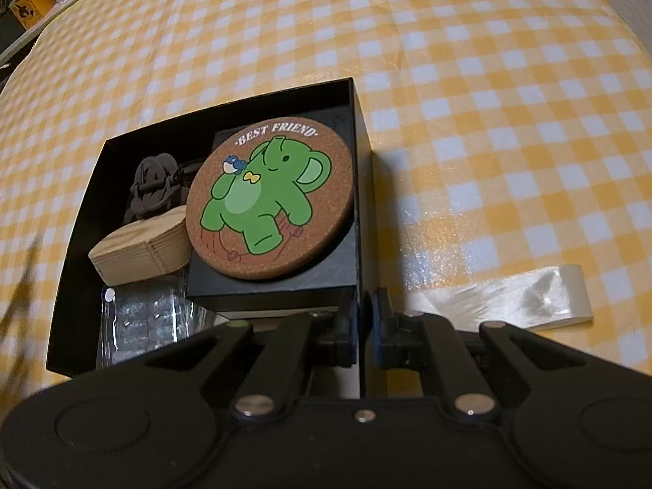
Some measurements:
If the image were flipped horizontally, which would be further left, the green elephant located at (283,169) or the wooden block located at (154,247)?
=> The green elephant
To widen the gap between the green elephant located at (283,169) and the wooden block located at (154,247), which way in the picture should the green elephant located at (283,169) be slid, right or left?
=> Right
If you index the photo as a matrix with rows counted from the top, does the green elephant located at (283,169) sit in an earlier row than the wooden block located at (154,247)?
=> Yes
